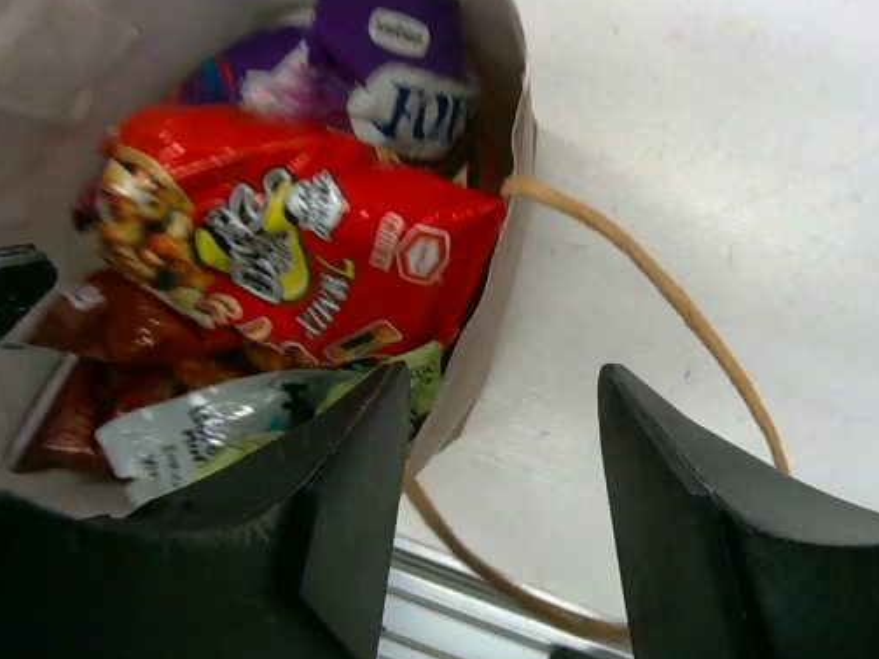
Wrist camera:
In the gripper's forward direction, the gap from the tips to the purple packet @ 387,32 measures 11.8 cm.
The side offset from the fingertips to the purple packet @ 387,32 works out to 3.7 cm to the left.
